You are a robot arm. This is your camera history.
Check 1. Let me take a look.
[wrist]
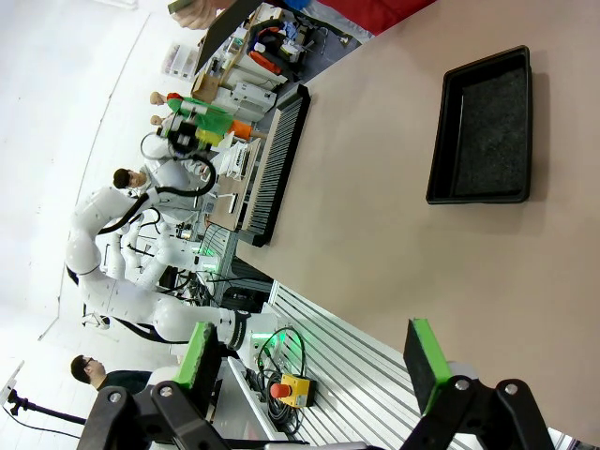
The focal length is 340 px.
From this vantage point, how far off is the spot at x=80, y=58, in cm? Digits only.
413
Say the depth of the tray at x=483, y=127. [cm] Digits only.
35
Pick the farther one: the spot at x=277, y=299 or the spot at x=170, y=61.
spot at x=170, y=61
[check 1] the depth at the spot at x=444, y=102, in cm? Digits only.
39
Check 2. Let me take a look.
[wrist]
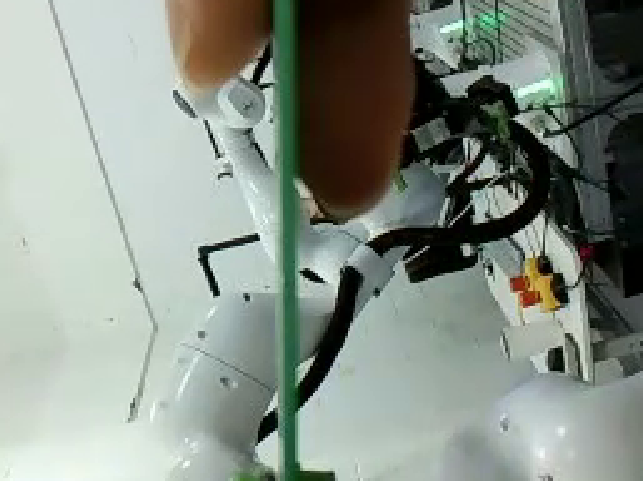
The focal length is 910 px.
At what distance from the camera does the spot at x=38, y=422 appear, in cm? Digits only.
500
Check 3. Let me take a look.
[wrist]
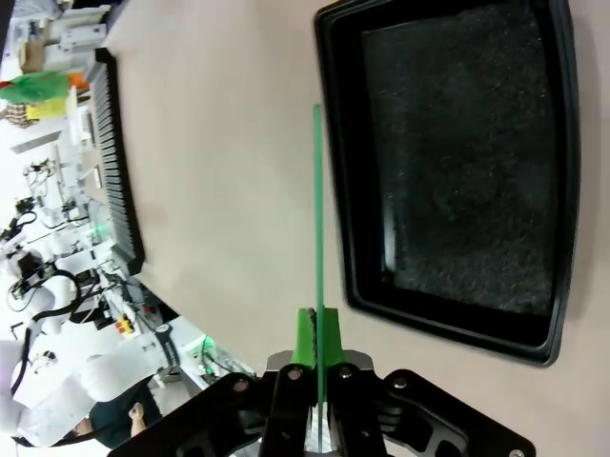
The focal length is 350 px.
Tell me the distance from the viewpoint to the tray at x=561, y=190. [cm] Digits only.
12
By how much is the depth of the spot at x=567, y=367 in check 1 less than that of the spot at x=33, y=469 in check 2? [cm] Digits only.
437
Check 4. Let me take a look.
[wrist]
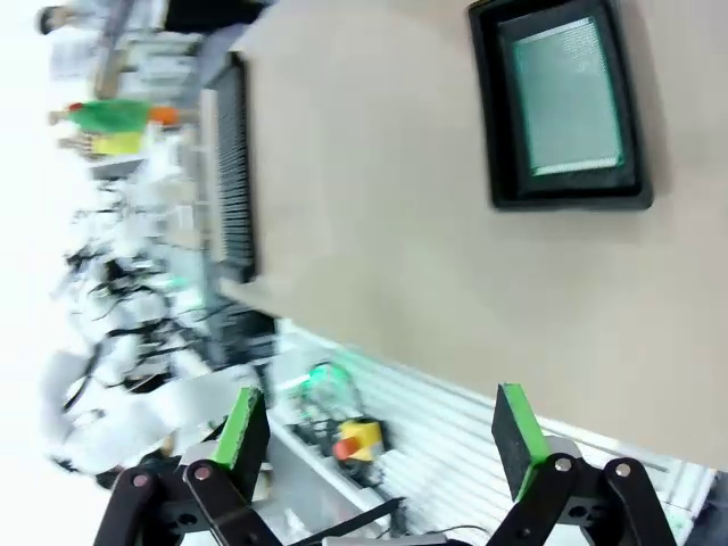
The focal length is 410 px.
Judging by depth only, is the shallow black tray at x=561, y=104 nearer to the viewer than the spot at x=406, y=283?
Yes.
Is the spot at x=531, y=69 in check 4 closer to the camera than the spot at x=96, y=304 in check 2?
Yes.
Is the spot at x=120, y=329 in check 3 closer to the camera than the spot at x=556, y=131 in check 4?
No.
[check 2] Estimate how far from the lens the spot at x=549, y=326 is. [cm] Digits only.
214
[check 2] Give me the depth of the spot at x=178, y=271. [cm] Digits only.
571
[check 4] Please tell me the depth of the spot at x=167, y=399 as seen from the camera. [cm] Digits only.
82
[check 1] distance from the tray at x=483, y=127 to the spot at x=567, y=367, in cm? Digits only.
28
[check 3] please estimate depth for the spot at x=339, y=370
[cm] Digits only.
10
